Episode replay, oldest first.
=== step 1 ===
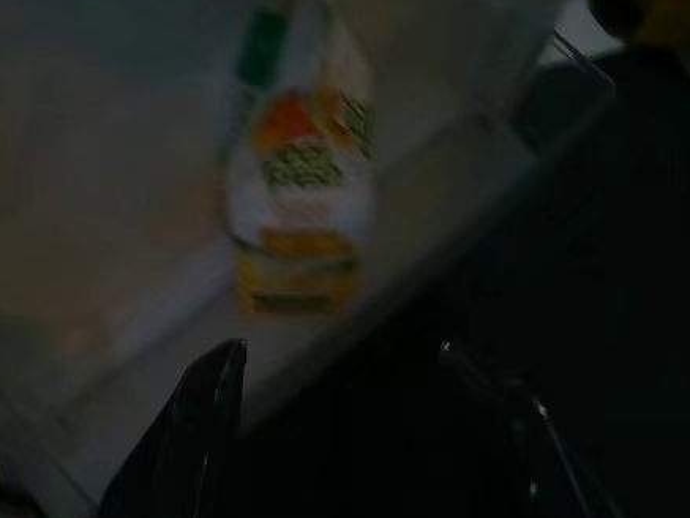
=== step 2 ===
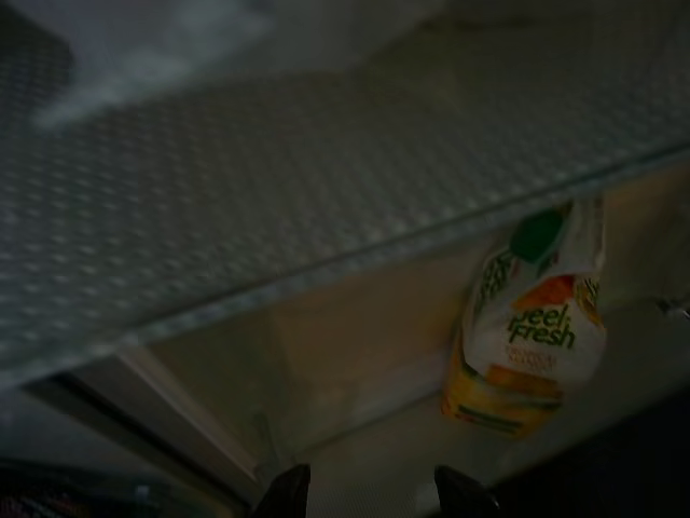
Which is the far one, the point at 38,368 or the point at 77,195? the point at 77,195
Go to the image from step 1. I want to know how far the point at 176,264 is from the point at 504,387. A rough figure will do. 19 cm
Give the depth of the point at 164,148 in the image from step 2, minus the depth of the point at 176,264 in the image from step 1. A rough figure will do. -10 cm
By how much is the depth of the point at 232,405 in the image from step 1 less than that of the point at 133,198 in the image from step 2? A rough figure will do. 5 cm
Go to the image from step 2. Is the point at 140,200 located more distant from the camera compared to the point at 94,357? yes
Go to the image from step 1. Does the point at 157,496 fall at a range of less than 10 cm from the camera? yes
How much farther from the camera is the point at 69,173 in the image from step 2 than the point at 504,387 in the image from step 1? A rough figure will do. 5 cm
